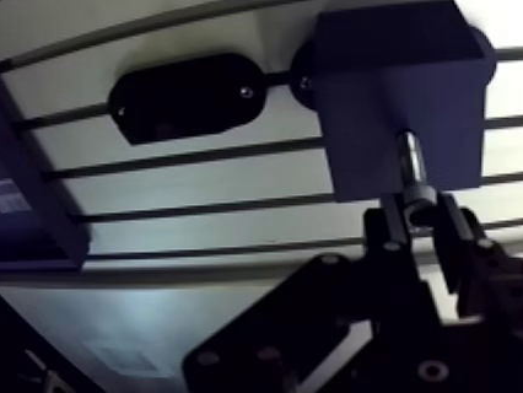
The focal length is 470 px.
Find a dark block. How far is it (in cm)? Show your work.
Position in the image: (387, 79)
Edges: (313, 108), (485, 90)
Span in pixels = √((485 − 313)² + (108 − 90)²) = 173 px
True span ≈ 7.5 cm
Distance from the camera = focal length × true span / span in pixels = 470 × 7.5 / 173 = 20.4 cm
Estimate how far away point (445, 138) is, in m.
0.211
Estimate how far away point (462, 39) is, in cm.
19.9
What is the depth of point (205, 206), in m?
0.351
